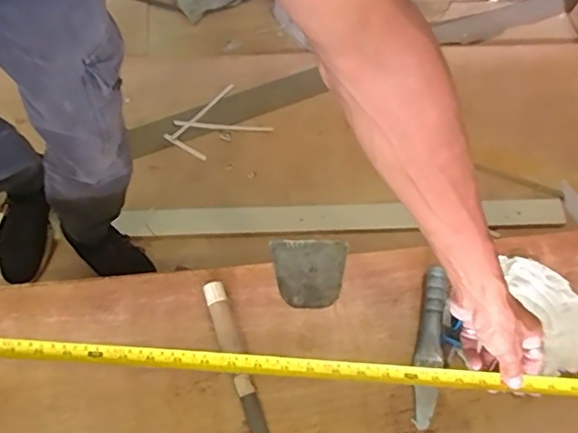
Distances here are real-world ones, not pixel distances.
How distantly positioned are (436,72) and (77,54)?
403mm

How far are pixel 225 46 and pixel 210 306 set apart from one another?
3.061ft

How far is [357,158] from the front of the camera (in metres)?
1.231

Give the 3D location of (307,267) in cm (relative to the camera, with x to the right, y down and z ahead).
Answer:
(2.6, 7.0, 75.0)

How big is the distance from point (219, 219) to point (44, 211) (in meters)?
0.350

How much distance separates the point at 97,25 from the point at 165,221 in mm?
592

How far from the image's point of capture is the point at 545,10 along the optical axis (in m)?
1.574

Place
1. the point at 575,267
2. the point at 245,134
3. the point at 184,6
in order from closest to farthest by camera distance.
the point at 575,267
the point at 245,134
the point at 184,6

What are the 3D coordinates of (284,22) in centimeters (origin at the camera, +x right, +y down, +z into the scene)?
(-1.0, -49.5, 140.0)

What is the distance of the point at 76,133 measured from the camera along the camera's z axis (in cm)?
70.5

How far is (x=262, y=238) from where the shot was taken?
1134 mm

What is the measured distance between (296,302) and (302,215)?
435 millimetres

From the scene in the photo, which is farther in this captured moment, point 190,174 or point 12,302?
point 190,174

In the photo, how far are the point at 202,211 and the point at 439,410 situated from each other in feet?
2.150

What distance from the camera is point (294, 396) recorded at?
67.7 centimetres

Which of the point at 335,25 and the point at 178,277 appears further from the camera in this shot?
the point at 178,277

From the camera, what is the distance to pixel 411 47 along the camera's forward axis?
330 mm

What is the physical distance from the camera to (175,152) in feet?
4.075

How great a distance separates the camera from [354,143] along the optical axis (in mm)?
1244

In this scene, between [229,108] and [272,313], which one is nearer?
[272,313]

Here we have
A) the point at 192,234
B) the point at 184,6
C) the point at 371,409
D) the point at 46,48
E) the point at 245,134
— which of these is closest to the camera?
the point at 46,48

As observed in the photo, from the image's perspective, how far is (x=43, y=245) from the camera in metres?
1.091

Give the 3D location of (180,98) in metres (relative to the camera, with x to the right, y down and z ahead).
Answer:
(-0.258, -0.278, 1.296)
